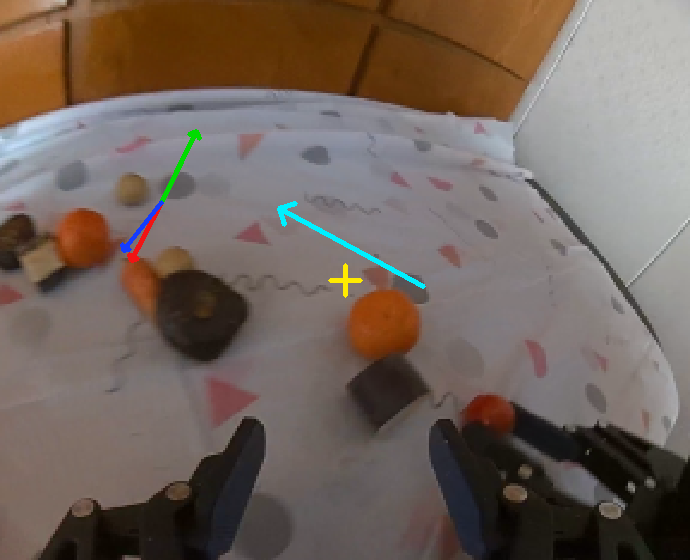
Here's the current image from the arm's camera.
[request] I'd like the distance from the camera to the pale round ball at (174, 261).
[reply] 17.6 cm.
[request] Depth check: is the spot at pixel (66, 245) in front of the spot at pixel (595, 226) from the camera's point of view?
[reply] Yes.
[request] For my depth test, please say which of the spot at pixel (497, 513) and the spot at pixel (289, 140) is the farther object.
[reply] The spot at pixel (289, 140).
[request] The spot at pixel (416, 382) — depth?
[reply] 15.2 cm.
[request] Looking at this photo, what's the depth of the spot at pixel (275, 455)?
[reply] 13.8 cm.
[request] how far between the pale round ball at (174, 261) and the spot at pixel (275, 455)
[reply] 11.8 cm.
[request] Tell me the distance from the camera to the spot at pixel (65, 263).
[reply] 15.4 cm.
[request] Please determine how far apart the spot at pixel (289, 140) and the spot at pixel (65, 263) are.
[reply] 22.3 cm.
